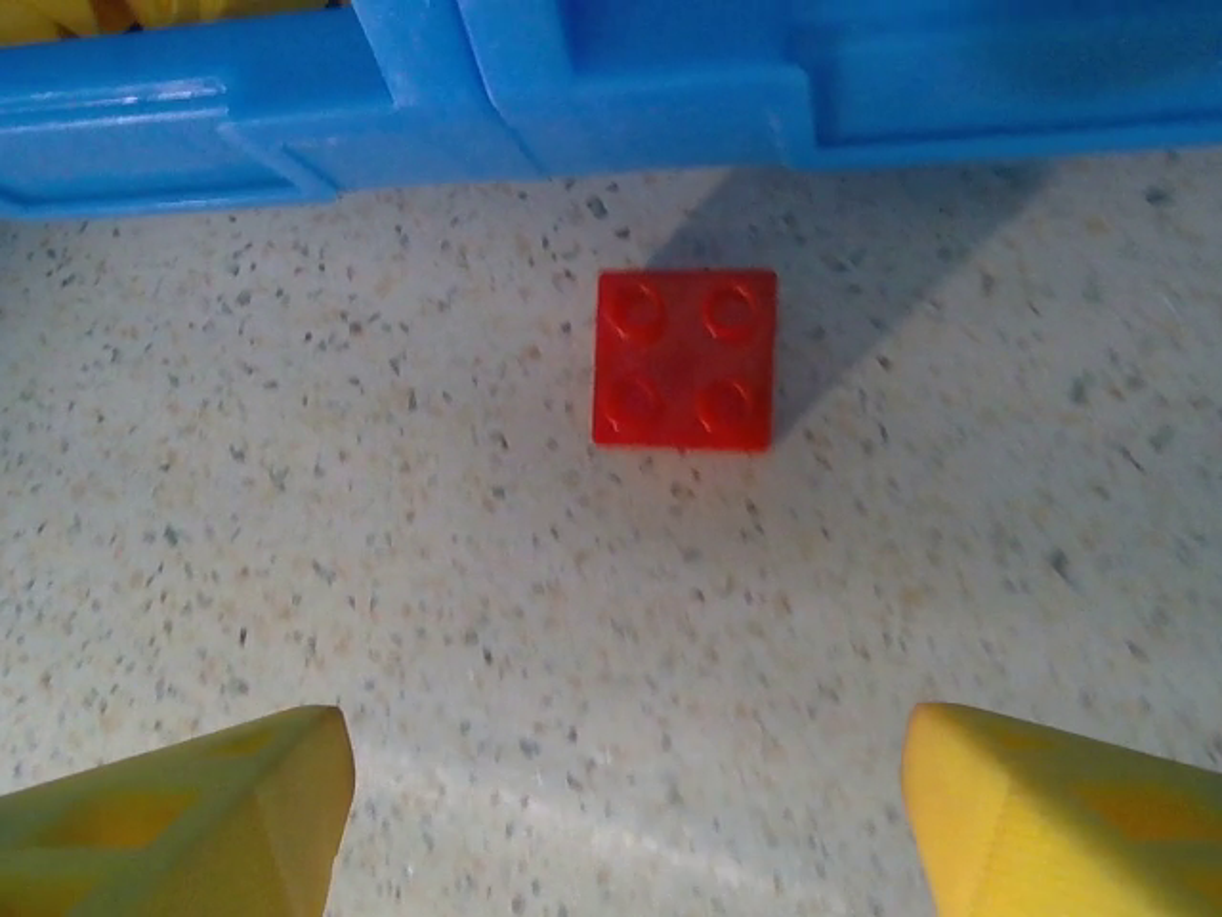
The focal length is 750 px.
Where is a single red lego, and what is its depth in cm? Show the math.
Pixel: (686, 358)
Edge pixels: (595, 357), (775, 361)
Size in the image = sqrt((775 - 595)^2 + (361 - 357)^2) = 180 px
Actual size ≈ 3.1 cm
Distance from the camera = focal length * actual size / size in the image = 750 * 3.1 / 180 = 12.9 cm
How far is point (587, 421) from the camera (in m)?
0.154
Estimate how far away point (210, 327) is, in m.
0.171
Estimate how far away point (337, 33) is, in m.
0.101
